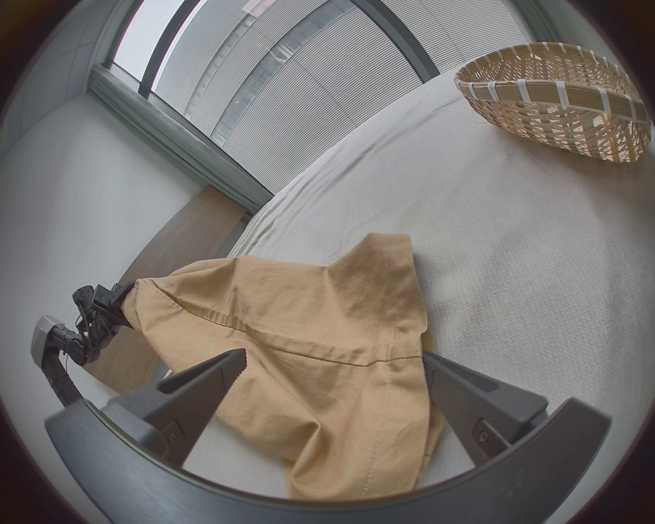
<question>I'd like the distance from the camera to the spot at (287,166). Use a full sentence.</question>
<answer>In this image, the depth of the spot at (287,166) is roughly 123.1 cm.</answer>
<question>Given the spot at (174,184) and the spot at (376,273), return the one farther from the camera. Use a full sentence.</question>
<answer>Given the spot at (174,184) and the spot at (376,273), the farther one from the lens is the spot at (174,184).</answer>
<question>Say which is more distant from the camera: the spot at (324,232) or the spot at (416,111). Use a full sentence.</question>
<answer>Of the spot at (324,232) and the spot at (416,111), the more distant from the viewpoint is the spot at (416,111).</answer>
